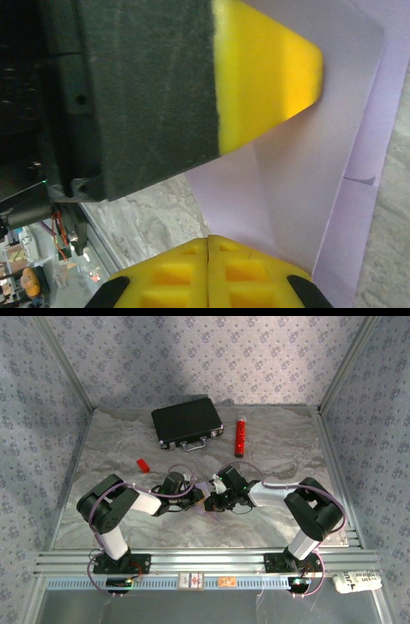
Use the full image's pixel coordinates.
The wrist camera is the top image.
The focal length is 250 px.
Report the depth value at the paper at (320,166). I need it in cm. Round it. 9 centimetres
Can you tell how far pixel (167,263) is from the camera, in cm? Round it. 7 centimetres
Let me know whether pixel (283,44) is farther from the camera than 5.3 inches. no
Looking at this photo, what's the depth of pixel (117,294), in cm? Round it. 6 centimetres
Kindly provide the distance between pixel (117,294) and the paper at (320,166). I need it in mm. 72 millimetres
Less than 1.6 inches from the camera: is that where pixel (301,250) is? no
